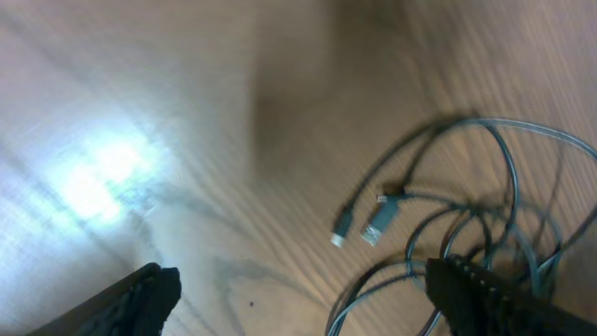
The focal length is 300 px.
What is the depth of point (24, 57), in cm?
17.9
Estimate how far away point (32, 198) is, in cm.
19.5
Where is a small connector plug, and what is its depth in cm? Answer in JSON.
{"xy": [384, 214], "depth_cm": 26.4}
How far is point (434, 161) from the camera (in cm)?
26.6
